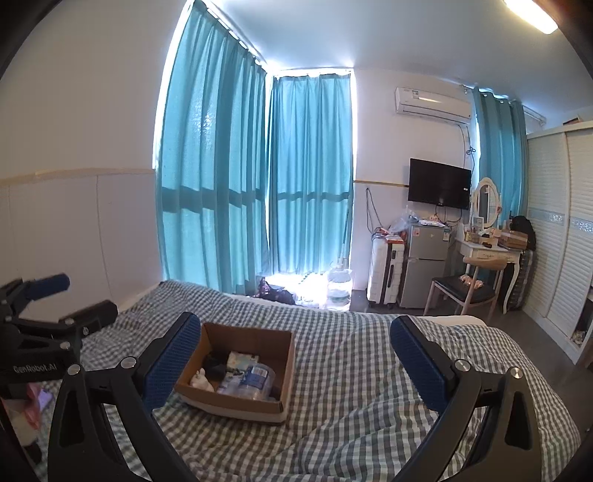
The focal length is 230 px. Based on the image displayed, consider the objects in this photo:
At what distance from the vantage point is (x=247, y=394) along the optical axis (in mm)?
335

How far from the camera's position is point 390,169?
2.08 m

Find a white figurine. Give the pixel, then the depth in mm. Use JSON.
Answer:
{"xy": [200, 379], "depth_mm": 385}

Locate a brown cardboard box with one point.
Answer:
(285, 356)

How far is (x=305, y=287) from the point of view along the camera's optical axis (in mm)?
2069

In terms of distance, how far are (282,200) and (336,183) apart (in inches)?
24.18

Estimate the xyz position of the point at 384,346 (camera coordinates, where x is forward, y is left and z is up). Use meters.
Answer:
(0.460, -0.200, -0.221)

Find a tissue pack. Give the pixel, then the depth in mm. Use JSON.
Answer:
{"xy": [241, 359], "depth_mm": 487}

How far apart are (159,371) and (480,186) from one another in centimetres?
269.3

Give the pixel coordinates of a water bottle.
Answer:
(256, 378)

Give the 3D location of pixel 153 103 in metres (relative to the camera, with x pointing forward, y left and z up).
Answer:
(0.754, 0.666, 0.682)

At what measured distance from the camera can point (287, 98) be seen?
7.238 feet

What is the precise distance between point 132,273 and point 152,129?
0.66m

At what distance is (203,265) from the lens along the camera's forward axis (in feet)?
4.65

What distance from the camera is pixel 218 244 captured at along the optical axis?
63.00 inches

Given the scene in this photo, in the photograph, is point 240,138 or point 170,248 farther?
point 240,138

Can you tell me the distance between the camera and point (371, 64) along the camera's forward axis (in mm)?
1740

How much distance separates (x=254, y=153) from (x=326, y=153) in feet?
2.60

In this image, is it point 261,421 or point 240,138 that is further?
point 240,138

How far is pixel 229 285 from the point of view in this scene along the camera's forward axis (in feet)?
5.93

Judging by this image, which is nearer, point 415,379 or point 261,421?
point 415,379
